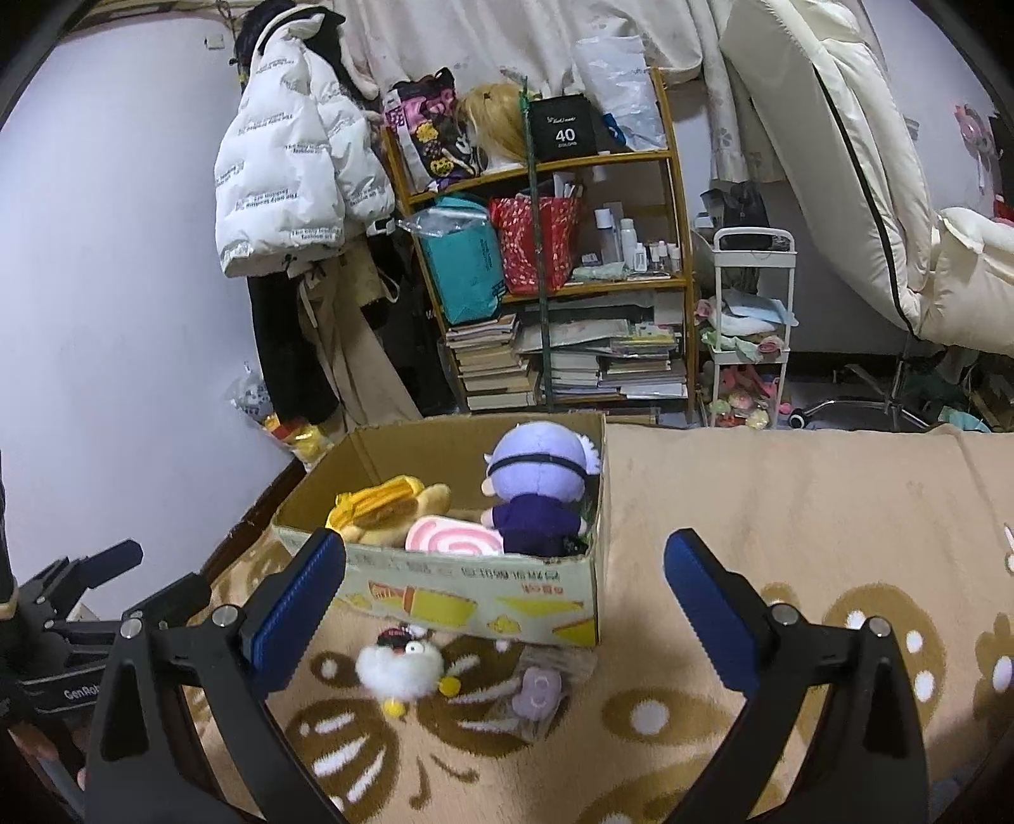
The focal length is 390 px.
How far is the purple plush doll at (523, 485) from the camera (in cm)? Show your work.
Real size ≈ 6.9 cm
Endpoints: (485, 480), (583, 495)
Size in the image = √((583 − 485)² + (495 − 480)²) = 99 px
Depth = focal length × real size / size in the image = 390 × 6.9 / 99 = 27.2 cm
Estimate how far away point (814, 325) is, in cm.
100.7
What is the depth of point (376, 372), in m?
1.083
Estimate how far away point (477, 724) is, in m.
0.215
